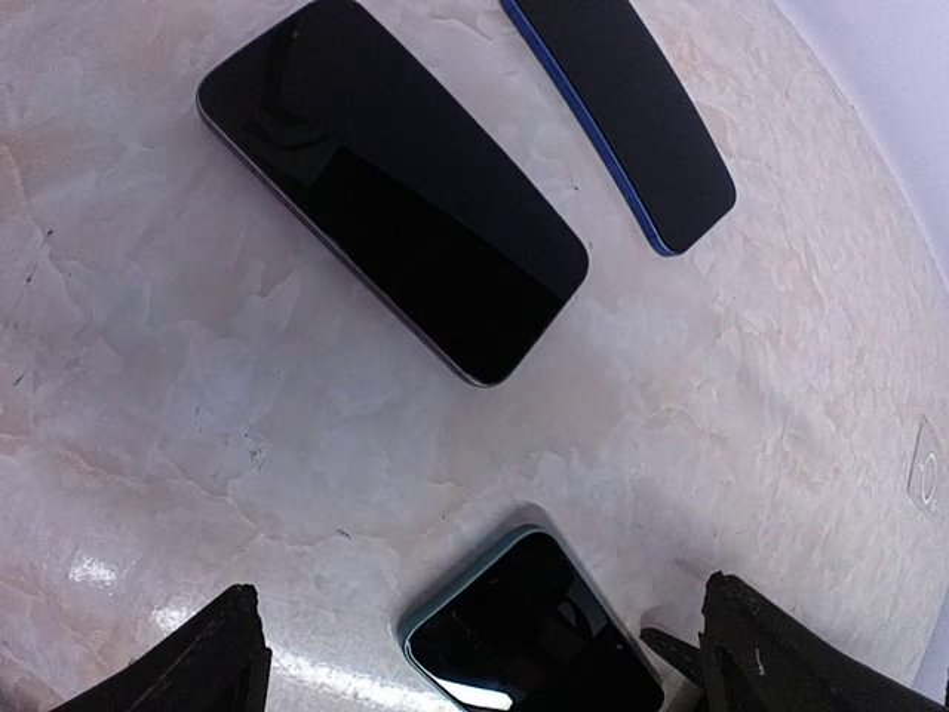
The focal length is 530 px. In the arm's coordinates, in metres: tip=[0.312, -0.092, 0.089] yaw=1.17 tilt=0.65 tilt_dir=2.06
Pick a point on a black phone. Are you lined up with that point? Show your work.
Black phone: at (601, 55)
Where the gripper would land, going straight down: (375, 517)
Offset right in the picture ≈ 0.098 m
Offset up in the picture ≈ 0.189 m
Picture right, in the arm's axes = (cos(yaw), sin(yaw)) = (cos(1.17), sin(1.17)) = (0.390, 0.921)
Picture up, in the arm's axes = (-sin(yaw), cos(yaw)) = (-0.921, 0.390)
Move = offset right * picture right + offset up * picture up = 0.098 * (0.390, 0.921) + 0.189 * (-0.921, 0.390) = (-0.136, 0.164) m
New position = tip + move = (0.312, -0.092) + (-0.136, 0.164) = (0.176, 0.072) m
Length of the move = sqrt((-0.136)^2 + 0.164^2) = 0.213 m
Lined up (within 0.02 m)? 0.213 >= 0.02, so no
